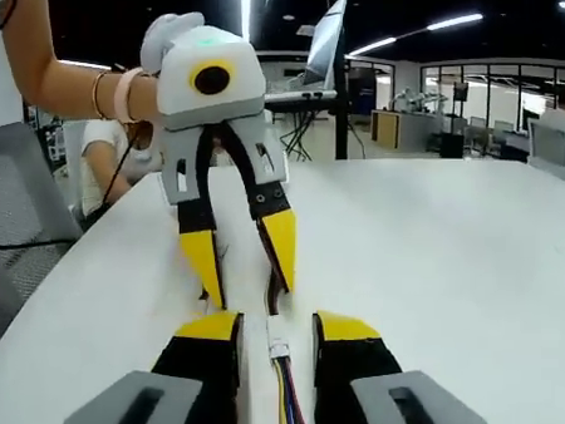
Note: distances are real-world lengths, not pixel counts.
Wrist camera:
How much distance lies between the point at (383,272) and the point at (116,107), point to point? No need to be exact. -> 31 centimeters
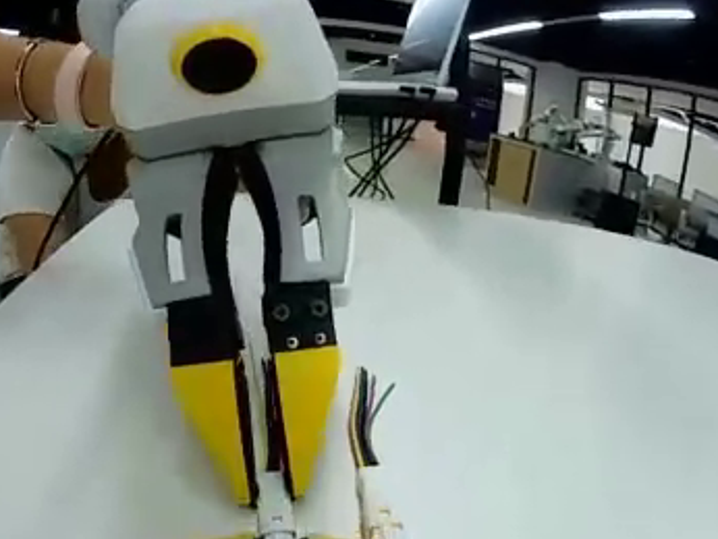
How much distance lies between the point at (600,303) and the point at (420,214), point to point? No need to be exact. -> 24 centimeters
